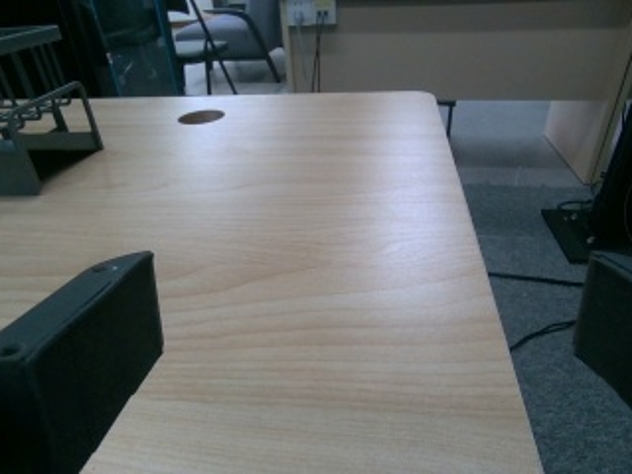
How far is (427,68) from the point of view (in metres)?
1.52

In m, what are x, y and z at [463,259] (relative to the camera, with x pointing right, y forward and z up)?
(0.078, 0.223, -0.012)

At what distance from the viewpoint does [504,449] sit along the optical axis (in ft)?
0.45

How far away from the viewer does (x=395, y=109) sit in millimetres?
445

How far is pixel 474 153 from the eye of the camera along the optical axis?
6.362 feet

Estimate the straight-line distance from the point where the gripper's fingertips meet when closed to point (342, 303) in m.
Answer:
0.09

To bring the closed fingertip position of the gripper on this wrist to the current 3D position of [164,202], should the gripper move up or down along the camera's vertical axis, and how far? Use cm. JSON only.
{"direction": "up", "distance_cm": 3.0}

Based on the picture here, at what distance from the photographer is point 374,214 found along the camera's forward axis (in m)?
0.27

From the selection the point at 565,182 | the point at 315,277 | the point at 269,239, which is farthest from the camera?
the point at 565,182

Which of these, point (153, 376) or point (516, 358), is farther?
point (516, 358)

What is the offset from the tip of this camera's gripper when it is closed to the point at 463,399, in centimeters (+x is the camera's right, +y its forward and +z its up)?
(4.1, 4.2, -5.3)

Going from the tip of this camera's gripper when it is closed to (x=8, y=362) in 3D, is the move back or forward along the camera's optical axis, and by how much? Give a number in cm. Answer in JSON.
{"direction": "back", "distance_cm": 5.6}

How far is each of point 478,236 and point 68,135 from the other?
1.29 metres

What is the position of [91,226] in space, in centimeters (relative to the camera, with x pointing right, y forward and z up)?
(-14.4, 28.0, 0.7)

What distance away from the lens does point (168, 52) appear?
6.338 feet

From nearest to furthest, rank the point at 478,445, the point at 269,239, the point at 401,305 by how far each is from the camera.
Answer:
the point at 478,445
the point at 401,305
the point at 269,239

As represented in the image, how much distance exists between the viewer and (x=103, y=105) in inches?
20.74

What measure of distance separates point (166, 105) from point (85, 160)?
0.531 ft

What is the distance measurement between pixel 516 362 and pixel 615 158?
689 mm

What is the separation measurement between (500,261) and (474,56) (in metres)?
0.74

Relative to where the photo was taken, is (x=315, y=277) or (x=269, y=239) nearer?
(x=315, y=277)

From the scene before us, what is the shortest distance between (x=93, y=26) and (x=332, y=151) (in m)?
1.43

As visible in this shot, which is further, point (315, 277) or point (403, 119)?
point (403, 119)

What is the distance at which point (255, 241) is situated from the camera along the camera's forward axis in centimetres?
25.2

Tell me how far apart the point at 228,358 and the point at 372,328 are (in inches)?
2.45

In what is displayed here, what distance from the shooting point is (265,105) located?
48.6 centimetres

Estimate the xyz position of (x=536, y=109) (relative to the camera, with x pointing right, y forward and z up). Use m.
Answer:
(1.225, 2.331, 0.708)
